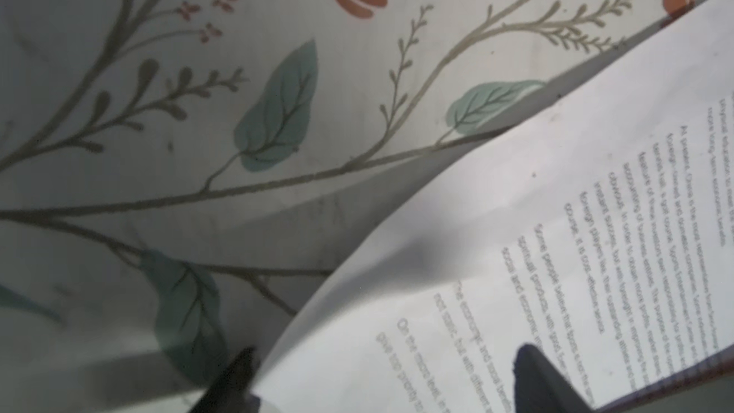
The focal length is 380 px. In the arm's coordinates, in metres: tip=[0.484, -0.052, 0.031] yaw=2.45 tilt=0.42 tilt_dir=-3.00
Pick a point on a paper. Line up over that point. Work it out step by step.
Paper: pixel (700, 202)
Where the gripper would land: (370, 336)
Gap right in the picture ≈ 0.130 m
Gap up in the picture ≈ 0.025 m
Picture right, in the arm's axes = (cos(yaw), sin(yaw)) = (cos(2.45), sin(2.45)) = (-0.770, 0.638)
Picture up, in the arm's axes = (-sin(yaw), cos(yaw)) = (-0.638, -0.770)
Move = gap right × picture right + gap up × picture up = 0.130 × (-0.770, 0.638) + 0.025 × (-0.638, -0.770) = (-0.116, 0.064) m
Goal = tip + move = (0.484, -0.052) + (-0.116, 0.064) = (0.368, 0.012) m
Length of the move = √((-0.116)² + 0.064²) = 0.132 m
Lined up already (within 0.02 m)? 0.132 ≥ 0.02, so no
